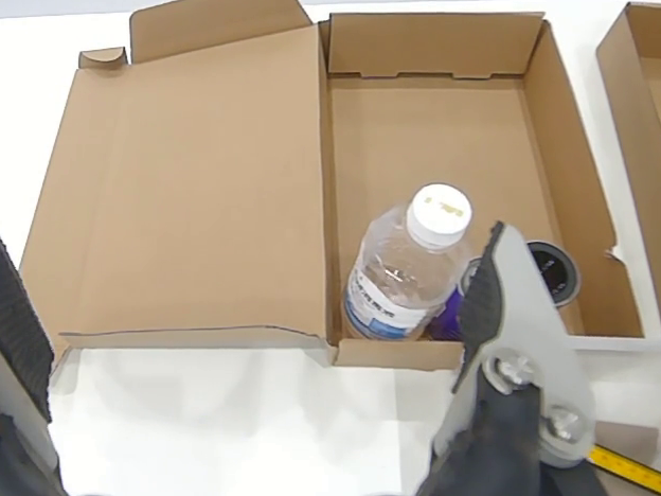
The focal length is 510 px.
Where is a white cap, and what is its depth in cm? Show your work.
Position in the image: (441, 213)
Edge pixels: (423, 246), (453, 186)
Apparent size = √((453 - 423)² + (246 - 186)²) = 67 px
True size ≈ 3.5 cm
Distance from the camera = focal length × true size / apparent size = 510 × 3.5 / 67 = 26.6 cm
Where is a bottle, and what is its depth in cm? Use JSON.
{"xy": [412, 255], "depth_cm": 28.5}
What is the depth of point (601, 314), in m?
0.380
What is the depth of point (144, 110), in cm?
50.8
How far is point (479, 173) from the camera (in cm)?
47.4
